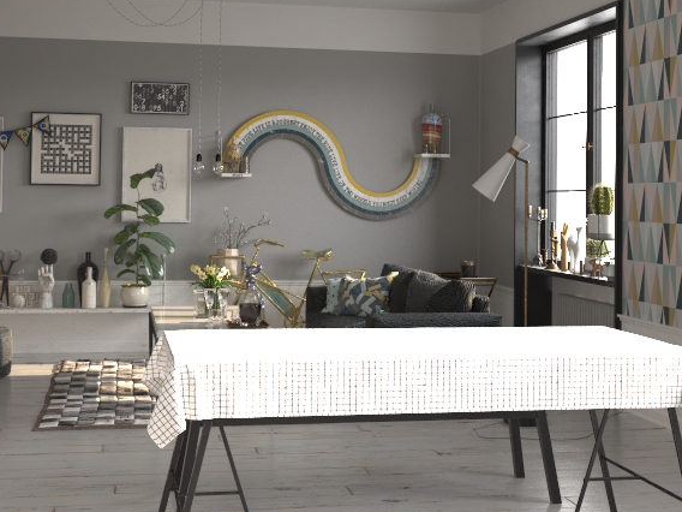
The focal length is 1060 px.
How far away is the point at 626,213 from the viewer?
6838 mm

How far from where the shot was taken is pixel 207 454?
18.0 feet

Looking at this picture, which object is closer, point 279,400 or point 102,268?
point 279,400

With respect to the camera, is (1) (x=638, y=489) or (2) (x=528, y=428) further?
(2) (x=528, y=428)

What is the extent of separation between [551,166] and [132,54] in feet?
11.9

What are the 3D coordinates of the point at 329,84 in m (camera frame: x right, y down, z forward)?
(-0.10, -1.50, 9.25)

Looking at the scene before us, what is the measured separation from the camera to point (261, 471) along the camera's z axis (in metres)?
5.19

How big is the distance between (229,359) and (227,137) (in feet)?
19.1

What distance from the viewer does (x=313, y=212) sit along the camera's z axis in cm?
929

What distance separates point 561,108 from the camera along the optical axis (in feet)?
28.5

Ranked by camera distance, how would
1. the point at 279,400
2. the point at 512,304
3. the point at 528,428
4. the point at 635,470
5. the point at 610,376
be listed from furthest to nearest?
the point at 512,304, the point at 528,428, the point at 635,470, the point at 610,376, the point at 279,400

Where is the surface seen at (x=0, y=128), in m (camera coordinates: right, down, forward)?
(-2.82, -1.06, 8.68)

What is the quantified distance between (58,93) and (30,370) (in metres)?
2.35

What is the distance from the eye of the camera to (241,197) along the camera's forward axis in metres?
9.15

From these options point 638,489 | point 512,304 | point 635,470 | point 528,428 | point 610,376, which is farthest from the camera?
point 512,304

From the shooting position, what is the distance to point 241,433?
599 cm

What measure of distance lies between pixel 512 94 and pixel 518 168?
65 centimetres

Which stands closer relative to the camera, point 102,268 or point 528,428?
point 528,428

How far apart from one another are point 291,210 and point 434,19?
214 centimetres

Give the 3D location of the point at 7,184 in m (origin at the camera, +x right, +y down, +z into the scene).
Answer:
(-2.77, -0.59, 8.74)

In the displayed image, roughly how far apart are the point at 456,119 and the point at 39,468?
5.48 meters

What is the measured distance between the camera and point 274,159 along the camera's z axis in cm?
919

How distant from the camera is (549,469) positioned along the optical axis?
4.74 meters
